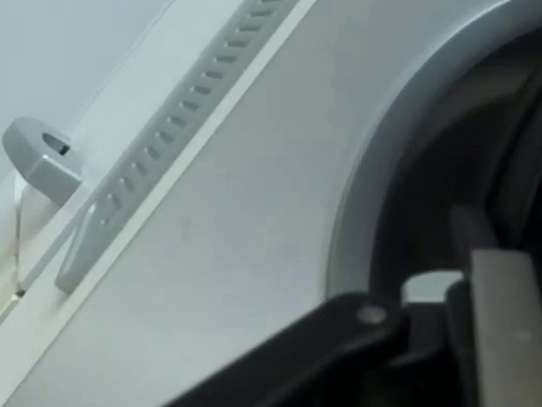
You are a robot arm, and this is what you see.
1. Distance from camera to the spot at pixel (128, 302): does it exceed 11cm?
yes
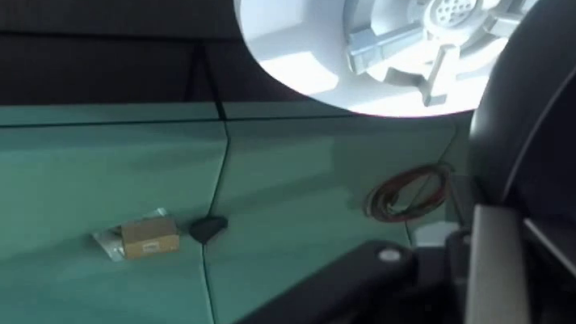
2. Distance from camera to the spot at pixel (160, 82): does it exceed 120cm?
yes
